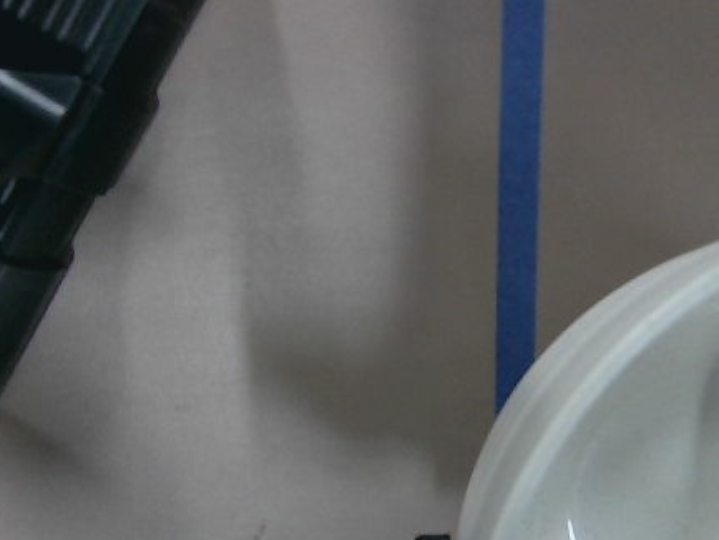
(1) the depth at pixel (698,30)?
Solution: 18.2 cm
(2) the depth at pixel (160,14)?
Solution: 17.3 cm
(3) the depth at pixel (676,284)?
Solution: 13.7 cm
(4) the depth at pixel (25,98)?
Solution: 15.8 cm
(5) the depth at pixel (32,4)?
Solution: 17.1 cm
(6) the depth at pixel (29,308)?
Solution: 18.2 cm
